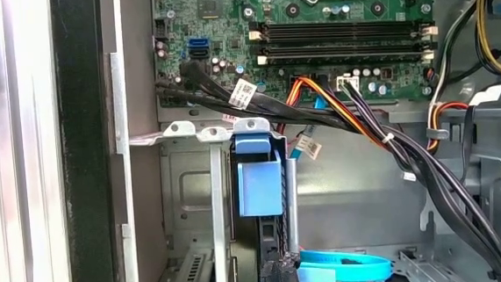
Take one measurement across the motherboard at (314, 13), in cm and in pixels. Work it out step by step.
True span ≈ 24.3 cm
Opposite edges: (153, 13), (432, 13)
Span in pixels = 432 - 153 = 279 px
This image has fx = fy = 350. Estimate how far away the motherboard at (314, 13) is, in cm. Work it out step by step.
Distance = focal length * true span / span in pixels = 350 * 24.3 / 279 = 30.5 cm
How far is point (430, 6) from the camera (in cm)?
30.5
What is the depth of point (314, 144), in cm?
27.0
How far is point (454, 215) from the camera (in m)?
0.21
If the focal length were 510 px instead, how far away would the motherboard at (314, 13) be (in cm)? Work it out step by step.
Distance = focal length * true span / span in pixels = 510 * 24.3 / 279 = 44.4 cm
